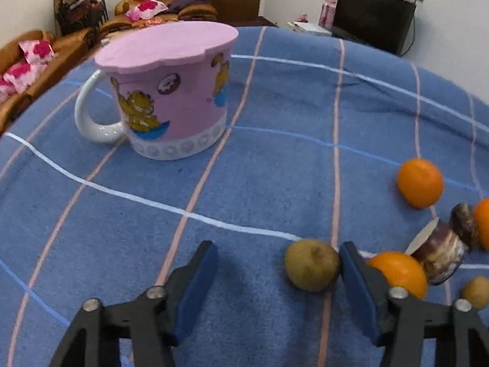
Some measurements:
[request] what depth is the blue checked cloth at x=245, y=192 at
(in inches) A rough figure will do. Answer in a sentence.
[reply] Measured from the camera, the blue checked cloth at x=245, y=192 is 6 inches away.
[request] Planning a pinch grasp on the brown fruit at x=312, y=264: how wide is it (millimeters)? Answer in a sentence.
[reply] A grasp on the brown fruit at x=312, y=264 requires a jaw opening of about 28 millimeters.
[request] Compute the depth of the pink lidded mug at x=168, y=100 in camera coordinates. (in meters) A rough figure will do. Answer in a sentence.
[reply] The pink lidded mug at x=168, y=100 lies at roughly 0.12 meters from the camera.
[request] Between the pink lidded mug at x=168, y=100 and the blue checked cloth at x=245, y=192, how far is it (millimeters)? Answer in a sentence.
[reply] Between the blue checked cloth at x=245, y=192 and the pink lidded mug at x=168, y=100, the distance is 76 millimeters.
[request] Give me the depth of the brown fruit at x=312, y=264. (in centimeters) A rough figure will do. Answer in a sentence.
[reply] In camera coordinates, the brown fruit at x=312, y=264 has a depth of 10 centimeters.
